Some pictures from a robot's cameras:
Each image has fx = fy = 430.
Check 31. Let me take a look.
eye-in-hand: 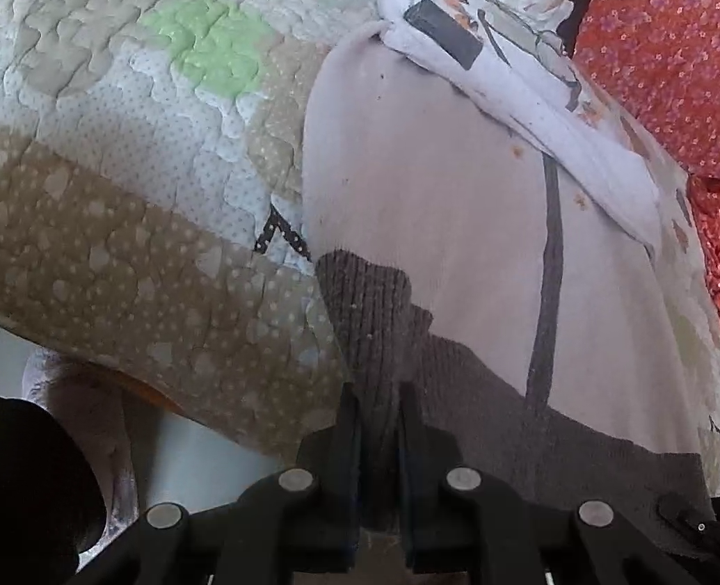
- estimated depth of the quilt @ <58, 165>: 6 inches
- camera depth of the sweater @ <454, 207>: 10 inches
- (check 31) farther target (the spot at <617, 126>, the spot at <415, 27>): the spot at <617, 126>
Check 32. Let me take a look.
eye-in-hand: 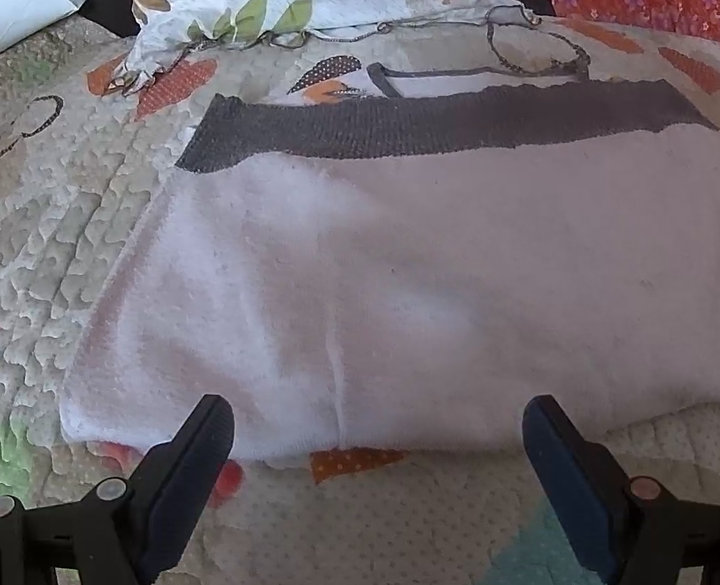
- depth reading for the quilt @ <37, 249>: 9 inches
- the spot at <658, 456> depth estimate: 5 inches
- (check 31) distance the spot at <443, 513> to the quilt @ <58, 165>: 8 inches
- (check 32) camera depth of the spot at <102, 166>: 11 inches
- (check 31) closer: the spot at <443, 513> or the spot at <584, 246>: the spot at <443, 513>
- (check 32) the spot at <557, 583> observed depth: 5 inches
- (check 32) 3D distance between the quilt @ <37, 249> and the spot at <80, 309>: 3 inches
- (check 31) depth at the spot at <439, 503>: 3 inches
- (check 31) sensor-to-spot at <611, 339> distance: 12 inches
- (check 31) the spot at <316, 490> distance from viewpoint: 3 inches
